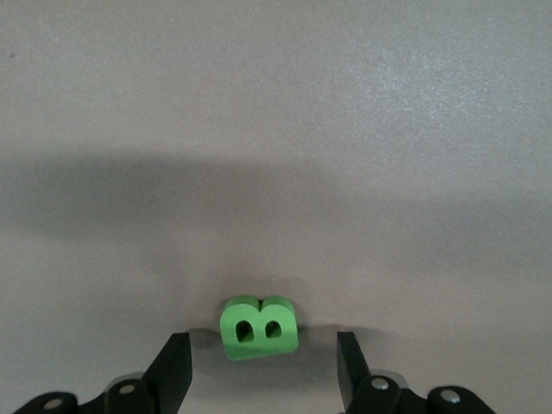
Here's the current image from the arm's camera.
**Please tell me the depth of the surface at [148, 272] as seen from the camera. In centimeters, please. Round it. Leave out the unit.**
15

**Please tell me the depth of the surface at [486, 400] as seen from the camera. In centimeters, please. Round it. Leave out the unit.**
16

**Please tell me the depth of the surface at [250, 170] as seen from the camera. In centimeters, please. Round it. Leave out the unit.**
15

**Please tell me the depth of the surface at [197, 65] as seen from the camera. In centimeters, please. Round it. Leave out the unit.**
14

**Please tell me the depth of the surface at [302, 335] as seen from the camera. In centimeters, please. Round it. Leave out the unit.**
16

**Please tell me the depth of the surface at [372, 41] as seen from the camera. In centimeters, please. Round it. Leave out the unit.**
14

